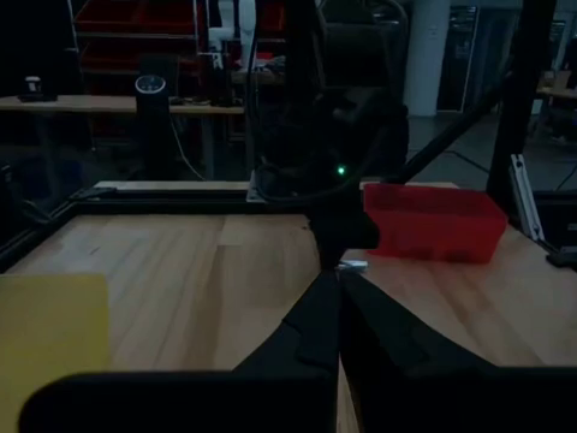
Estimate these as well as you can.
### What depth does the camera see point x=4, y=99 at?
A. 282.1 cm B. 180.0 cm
A.

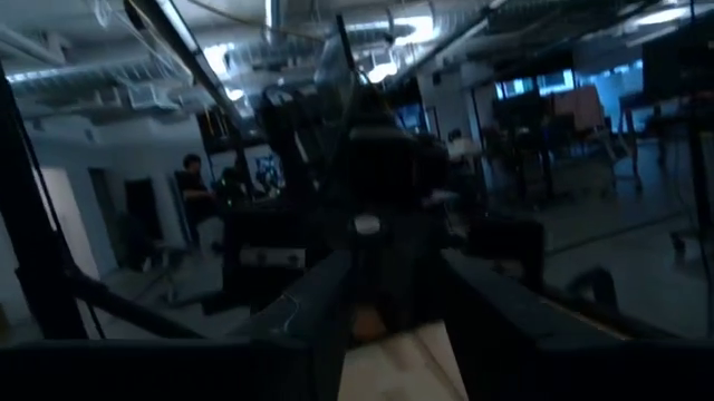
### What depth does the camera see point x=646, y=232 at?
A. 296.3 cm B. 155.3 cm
A.

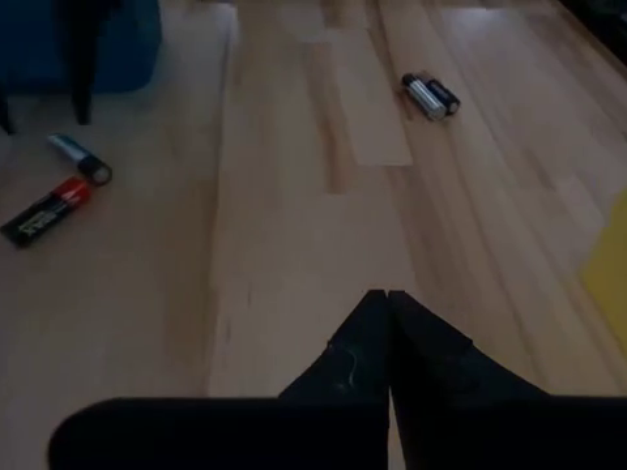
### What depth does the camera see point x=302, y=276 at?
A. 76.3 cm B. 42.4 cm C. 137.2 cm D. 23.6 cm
D.

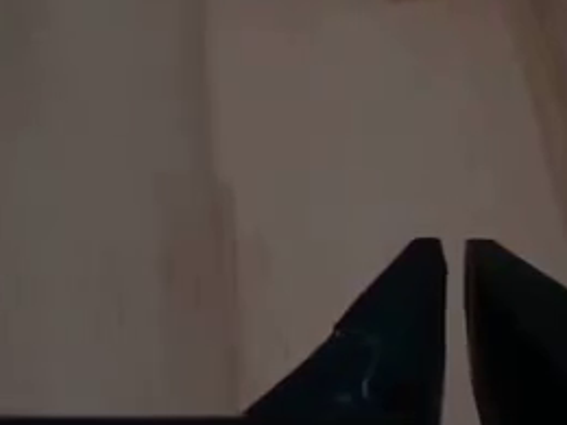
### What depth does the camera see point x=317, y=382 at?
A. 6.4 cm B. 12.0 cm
A.

